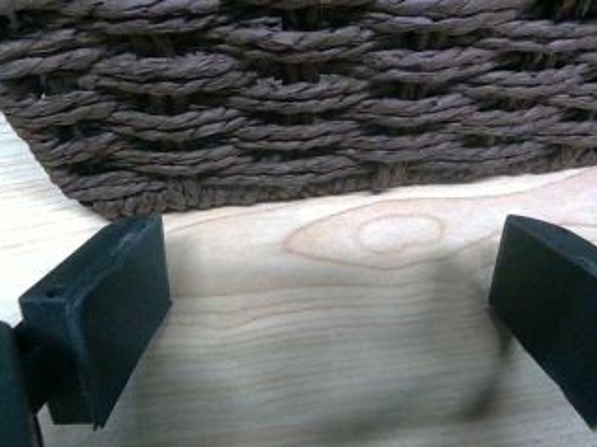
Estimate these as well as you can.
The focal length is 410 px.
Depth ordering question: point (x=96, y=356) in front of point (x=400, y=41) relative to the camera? Yes.
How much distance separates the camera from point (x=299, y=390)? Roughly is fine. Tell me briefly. Point (x=299, y=390) sits about 0.09 m away.
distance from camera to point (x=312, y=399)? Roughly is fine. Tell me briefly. The camera is 0.09 m from point (x=312, y=399).
